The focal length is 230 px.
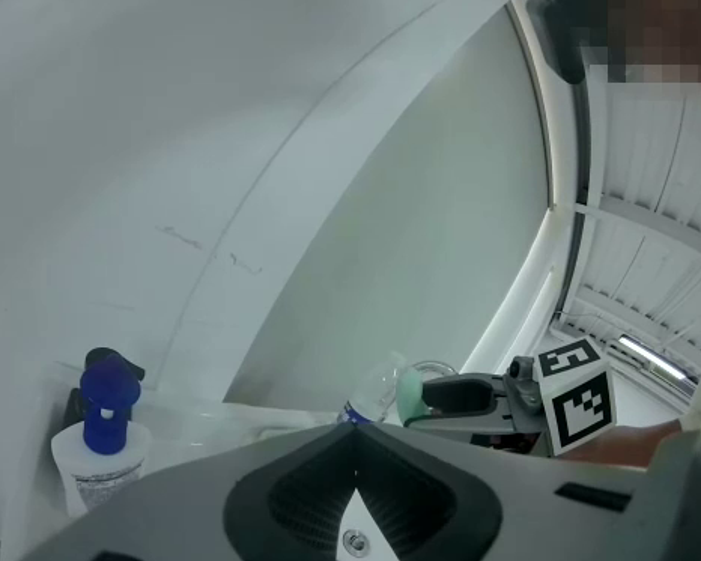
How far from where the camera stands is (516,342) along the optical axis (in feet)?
6.645

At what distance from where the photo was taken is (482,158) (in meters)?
0.748

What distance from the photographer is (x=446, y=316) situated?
0.976 metres

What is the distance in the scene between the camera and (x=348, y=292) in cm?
60.5

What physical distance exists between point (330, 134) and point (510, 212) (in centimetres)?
117.3

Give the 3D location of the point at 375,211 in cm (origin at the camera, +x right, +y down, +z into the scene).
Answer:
(6.1, -17.5, 56.5)

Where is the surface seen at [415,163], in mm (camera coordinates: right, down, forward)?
(175, -324, 585)

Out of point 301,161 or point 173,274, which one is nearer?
point 173,274

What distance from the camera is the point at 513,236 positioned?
1.157 metres

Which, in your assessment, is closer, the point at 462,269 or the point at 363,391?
the point at 363,391

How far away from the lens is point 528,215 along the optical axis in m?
1.208

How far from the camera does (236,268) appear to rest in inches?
9.29

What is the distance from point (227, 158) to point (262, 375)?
0.506 meters

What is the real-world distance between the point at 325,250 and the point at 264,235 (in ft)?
0.927

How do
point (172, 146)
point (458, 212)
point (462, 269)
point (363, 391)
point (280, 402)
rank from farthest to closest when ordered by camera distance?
point (462, 269)
point (458, 212)
point (280, 402)
point (363, 391)
point (172, 146)

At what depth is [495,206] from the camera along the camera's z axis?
914 mm

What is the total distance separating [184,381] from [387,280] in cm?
55.9

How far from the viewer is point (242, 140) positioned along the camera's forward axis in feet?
0.661

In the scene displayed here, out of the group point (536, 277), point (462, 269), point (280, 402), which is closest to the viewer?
point (280, 402)

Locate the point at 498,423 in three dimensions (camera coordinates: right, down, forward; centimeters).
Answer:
(12.5, 11.6, 14.5)

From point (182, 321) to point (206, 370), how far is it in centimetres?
7.5

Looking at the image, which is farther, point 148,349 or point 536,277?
point 536,277

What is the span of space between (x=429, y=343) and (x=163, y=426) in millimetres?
987
